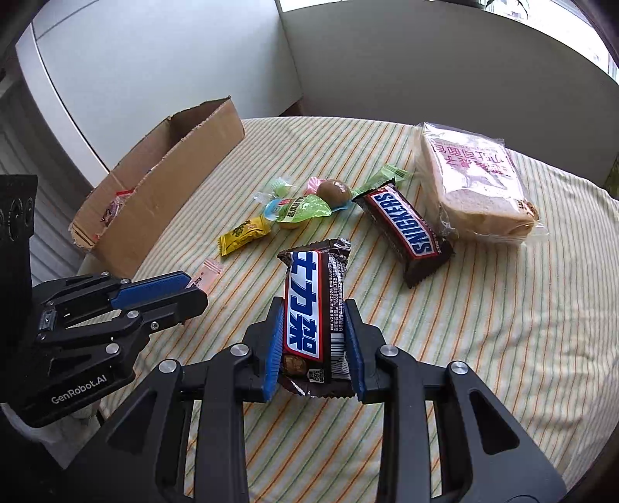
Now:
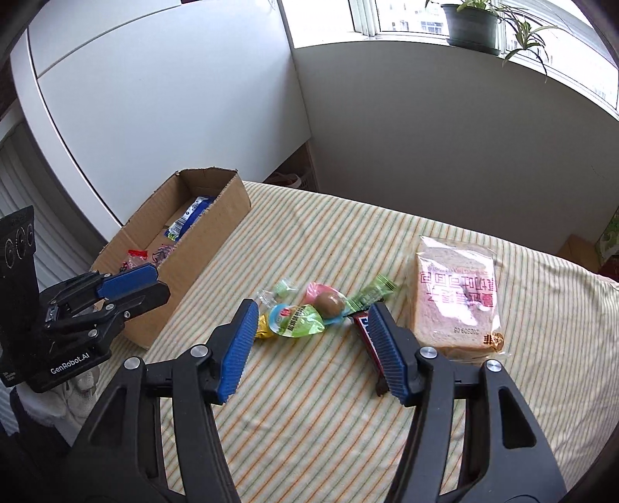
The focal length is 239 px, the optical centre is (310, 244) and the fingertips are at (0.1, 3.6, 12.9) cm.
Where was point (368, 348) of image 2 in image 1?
[387, 234]
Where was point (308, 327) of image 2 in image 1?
[312, 212]
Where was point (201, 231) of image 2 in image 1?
[190, 149]
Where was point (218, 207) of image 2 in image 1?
[209, 126]
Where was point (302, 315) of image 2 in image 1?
[304, 201]
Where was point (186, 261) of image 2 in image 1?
[174, 181]
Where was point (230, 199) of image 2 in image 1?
[222, 121]
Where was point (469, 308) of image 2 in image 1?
[492, 176]
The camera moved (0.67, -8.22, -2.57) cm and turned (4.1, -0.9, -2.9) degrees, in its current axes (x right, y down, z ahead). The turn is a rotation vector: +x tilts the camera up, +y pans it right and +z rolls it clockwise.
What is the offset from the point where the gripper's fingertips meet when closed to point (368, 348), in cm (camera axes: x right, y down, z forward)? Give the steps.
Same point in image 1: (387, 234)
Lens distortion: too large to triangulate
Depth ~ 17.9 cm
Right of the camera ~ 4.7 cm
Down from the camera ~ 8.5 cm
From the fingertips = (right, down, depth) - fingertips = (4.7, 8.5, 17.9) - (0.1, 3.6, 12.9) = (4.6, 4.9, 5.0) cm
Is that point where the fingertips would close? no
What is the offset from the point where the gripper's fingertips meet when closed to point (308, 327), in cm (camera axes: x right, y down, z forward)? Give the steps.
Same point in image 1: (312, 212)
Lens distortion: small
Without the rotation = (312, 212) rotated by (-4.1, 0.9, 2.9) degrees = (317, 229)
Disparity in y = 229 - 327 = -98 px
Pixels from centre = 229 - 244 = -15 px
Depth = (focal length * move down - pixels from centre * move ahead) / disparity = (239 * (-8.22) - (-15) * (-2.57)) / (-98) = (-1964.58 - 38.55) / (-98) = -2003.13 / (-98) = 20.4 cm
Right of the camera ~ -0.2 cm
Down from the camera ~ 7.4 cm
From the fingertips = (right, down, depth) - fingertips = (-0.2, 7.4, 20.4) - (0.1, 3.6, 12.9) = (-0.3, 3.8, 7.5) cm
Is that point where the fingertips would close? no
